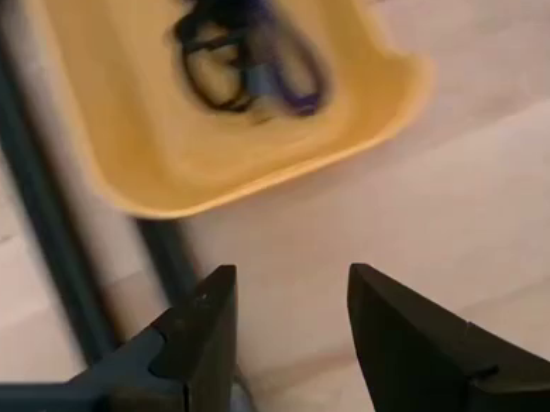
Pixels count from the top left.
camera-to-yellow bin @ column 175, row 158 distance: 10.4 inches
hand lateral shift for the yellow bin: 2.2 inches left
